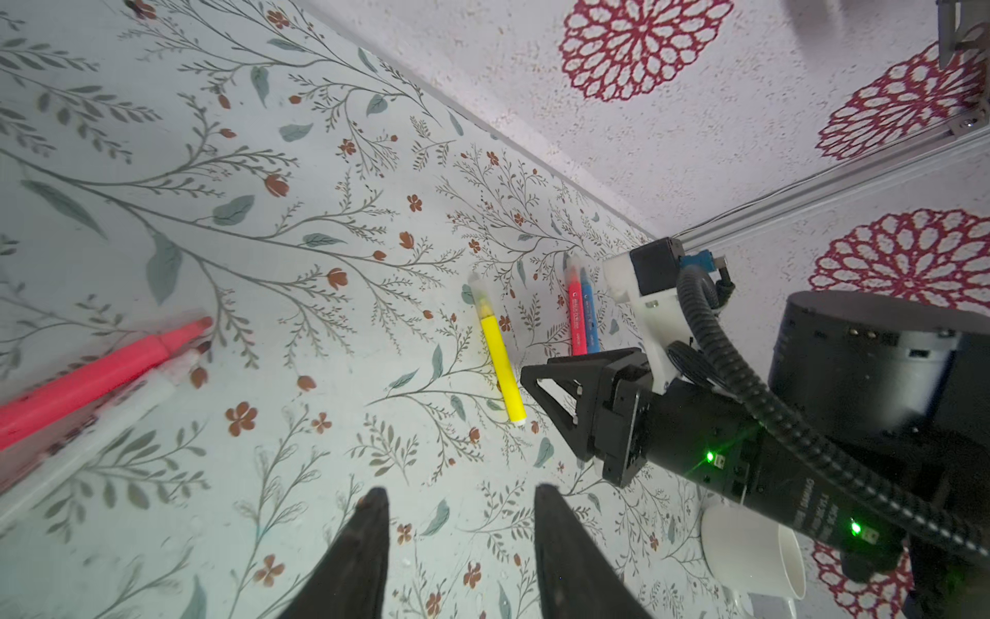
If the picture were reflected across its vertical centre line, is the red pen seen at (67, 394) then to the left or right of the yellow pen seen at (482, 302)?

right

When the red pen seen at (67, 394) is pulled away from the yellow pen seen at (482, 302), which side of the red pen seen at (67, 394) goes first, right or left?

left

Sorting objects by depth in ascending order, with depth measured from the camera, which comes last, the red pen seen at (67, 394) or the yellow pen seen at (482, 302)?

the yellow pen

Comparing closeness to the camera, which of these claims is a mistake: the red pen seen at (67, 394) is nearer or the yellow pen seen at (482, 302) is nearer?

the yellow pen is nearer

